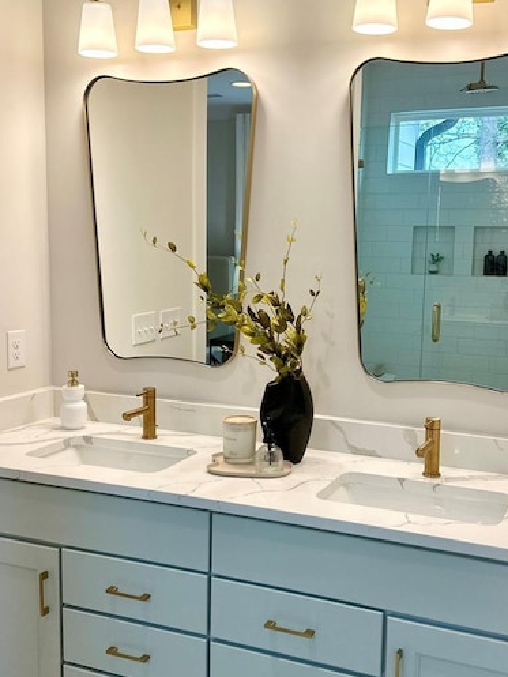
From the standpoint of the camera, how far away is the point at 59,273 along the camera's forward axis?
2.65m

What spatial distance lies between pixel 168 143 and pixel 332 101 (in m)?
0.53

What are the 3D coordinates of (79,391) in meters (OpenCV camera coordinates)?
(-0.54, 0.17, 2.52)

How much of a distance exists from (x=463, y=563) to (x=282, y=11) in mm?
1539

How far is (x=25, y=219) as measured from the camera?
100 inches

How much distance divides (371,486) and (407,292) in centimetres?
52

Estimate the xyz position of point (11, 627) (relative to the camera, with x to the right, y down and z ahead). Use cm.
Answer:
(-65, 78, 218)

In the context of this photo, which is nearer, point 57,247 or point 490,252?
point 490,252

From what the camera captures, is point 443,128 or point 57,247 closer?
point 443,128

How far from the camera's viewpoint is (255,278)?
233 centimetres

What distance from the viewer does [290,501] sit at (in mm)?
1841

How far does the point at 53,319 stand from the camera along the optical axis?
267 cm

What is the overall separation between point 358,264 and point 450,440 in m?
0.53

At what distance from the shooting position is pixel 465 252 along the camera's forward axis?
2.04 meters

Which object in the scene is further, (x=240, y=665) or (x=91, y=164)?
(x=91, y=164)

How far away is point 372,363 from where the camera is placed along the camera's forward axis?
2.19 metres

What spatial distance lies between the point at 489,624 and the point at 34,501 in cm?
117

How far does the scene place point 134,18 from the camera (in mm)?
2423

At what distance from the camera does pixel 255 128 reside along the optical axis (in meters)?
2.30

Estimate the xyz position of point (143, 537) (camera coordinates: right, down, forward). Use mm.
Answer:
(-269, 487, 1975)

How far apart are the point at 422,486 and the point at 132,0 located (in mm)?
1644
